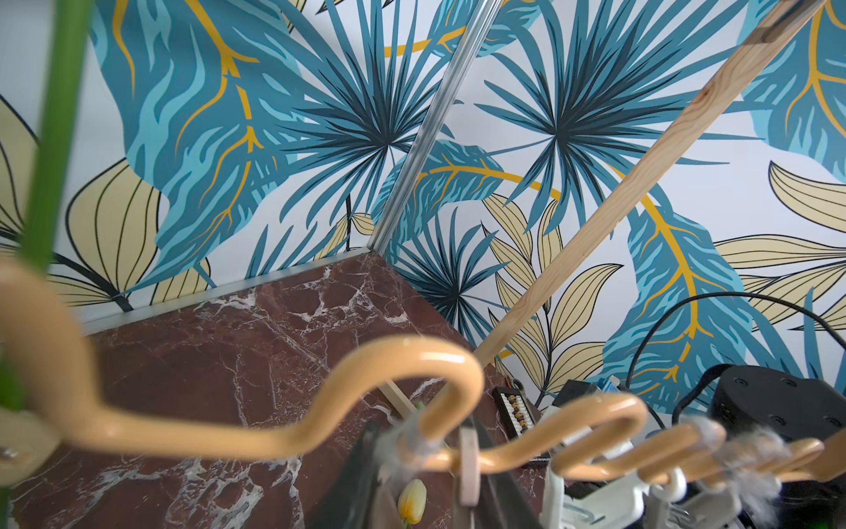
**Question:** how far left-right is the clothespin at column 469, row 467 relative to the hand
[centimeters]
**Answer:** Right 1.2 cm.

